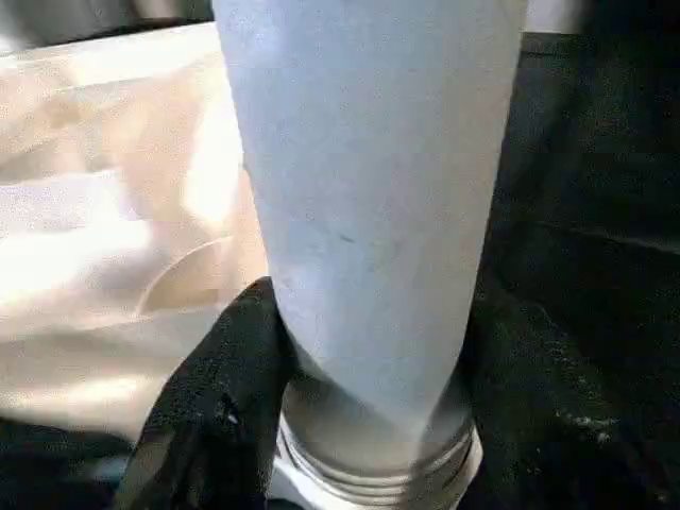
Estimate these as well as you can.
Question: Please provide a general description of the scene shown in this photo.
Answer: A pale, smooth cylinder runs down the middle of the view between two dark gripper fingers, with a ringed section at its lower end. A shiny, cream-coloured, wrinkled sheet lies on the left. The right side is mostly dark and in shadow.

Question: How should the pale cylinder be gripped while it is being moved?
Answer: Firmly and evenly from both sides.

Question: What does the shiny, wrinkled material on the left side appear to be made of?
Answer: It appears to be made of thin plastic film.

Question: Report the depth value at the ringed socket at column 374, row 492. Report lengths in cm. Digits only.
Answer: 8.2

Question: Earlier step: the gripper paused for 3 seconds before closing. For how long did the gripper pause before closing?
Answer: The gripper paused for 3 seconds before closing.

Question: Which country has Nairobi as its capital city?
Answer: Kenya

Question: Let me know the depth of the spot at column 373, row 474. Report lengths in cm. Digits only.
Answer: 8.0

